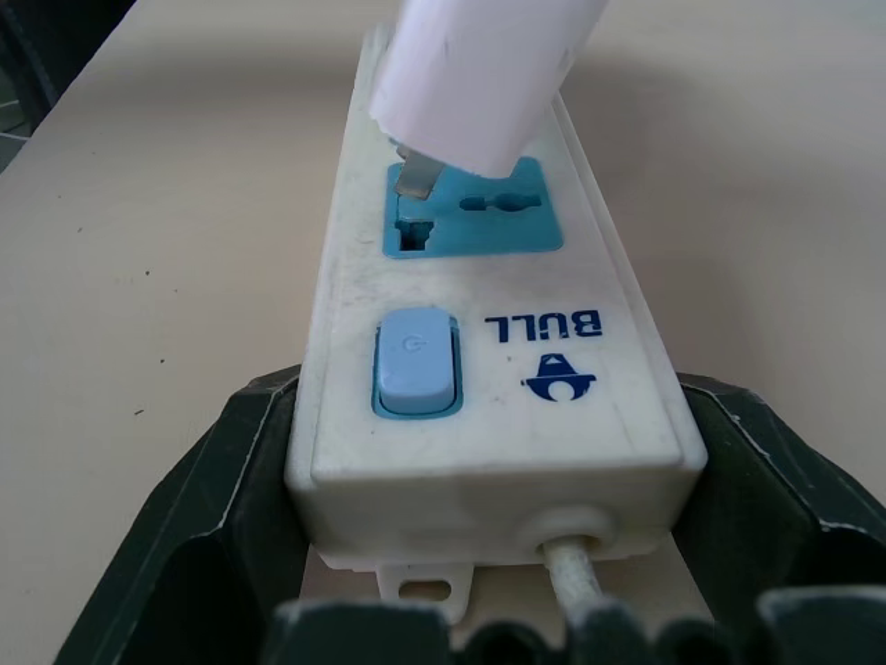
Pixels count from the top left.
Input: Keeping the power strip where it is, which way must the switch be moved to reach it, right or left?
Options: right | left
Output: right
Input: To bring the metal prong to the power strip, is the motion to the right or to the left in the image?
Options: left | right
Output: right
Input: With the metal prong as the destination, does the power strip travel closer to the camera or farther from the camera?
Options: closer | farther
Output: farther
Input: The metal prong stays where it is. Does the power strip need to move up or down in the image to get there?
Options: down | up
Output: up
